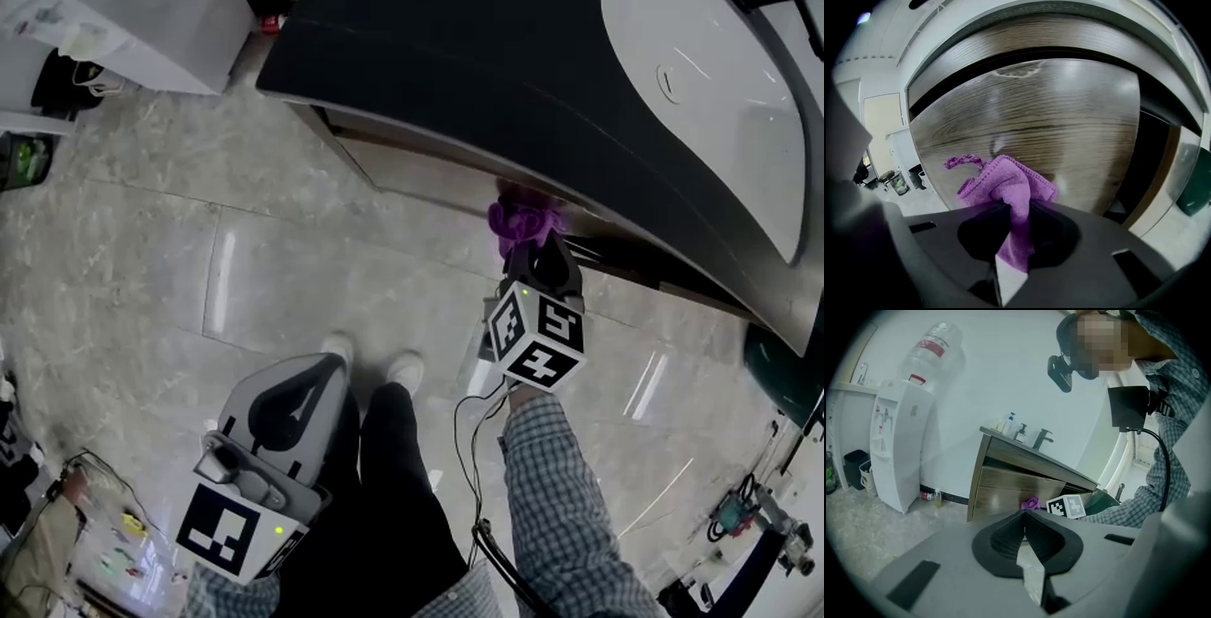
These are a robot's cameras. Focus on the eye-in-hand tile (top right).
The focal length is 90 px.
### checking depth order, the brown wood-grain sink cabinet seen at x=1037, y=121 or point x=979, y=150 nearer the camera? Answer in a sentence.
That's the brown wood-grain sink cabinet seen at x=1037, y=121.

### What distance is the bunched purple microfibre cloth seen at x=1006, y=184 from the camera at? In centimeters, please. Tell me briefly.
9.6 cm, roughly.

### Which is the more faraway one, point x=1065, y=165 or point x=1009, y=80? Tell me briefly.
Looks like point x=1065, y=165.

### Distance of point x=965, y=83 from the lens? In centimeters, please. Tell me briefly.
7.6 cm from the camera.

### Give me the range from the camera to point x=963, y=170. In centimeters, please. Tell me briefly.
Around 12.7 cm.

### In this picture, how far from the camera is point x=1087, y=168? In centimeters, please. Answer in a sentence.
I'd say 8.6 cm.

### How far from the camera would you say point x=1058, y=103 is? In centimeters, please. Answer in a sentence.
The camera is 6.9 cm from point x=1058, y=103.

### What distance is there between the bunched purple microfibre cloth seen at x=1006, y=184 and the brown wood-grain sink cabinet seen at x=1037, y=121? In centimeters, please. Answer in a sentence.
They're about 7.2 cm apart.

